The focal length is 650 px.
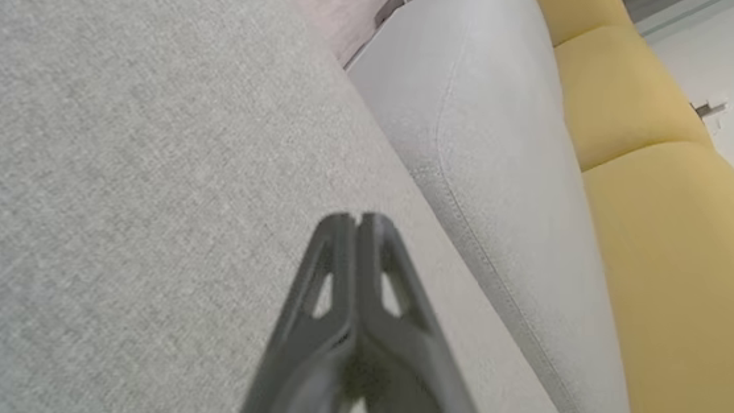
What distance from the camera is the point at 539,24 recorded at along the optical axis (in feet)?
7.258

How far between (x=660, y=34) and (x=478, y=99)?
9.092 ft

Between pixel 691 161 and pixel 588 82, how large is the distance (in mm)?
728

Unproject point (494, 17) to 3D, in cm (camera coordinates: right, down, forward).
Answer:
(25.8, -38.6, 130.8)

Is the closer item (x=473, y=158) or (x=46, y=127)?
(x=46, y=127)

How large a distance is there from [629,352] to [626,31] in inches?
71.51

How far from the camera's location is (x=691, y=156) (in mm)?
1538

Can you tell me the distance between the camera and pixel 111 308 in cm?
16.2

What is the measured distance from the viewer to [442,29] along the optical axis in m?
1.061

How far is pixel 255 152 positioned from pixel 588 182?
1526 mm

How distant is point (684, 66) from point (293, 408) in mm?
3008

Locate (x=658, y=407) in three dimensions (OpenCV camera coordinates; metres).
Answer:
(0.426, 0.294, 0.961)

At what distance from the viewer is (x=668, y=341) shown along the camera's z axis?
106.0cm

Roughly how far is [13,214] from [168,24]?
0.108 meters

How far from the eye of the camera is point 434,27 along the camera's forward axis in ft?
3.565

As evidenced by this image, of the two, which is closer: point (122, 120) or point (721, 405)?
point (122, 120)

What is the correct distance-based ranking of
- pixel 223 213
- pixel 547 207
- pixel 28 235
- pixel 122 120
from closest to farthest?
pixel 28 235 < pixel 122 120 < pixel 223 213 < pixel 547 207

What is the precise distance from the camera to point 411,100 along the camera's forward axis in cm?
75.0

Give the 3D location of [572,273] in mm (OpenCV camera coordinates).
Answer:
(258, 84, 824)

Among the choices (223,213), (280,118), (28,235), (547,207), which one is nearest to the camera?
(28,235)

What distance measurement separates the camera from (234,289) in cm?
20.4

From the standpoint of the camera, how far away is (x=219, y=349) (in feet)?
0.617
